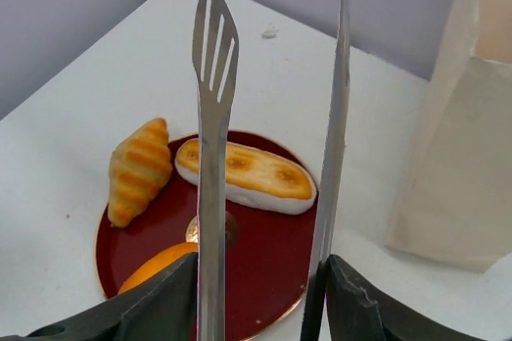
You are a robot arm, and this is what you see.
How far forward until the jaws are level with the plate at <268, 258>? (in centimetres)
Approx. 18.8 cm.
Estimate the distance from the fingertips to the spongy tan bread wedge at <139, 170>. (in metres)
Approx. 0.386 m.
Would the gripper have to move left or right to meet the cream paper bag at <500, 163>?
Right.
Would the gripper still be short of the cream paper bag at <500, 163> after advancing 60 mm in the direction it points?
Yes.
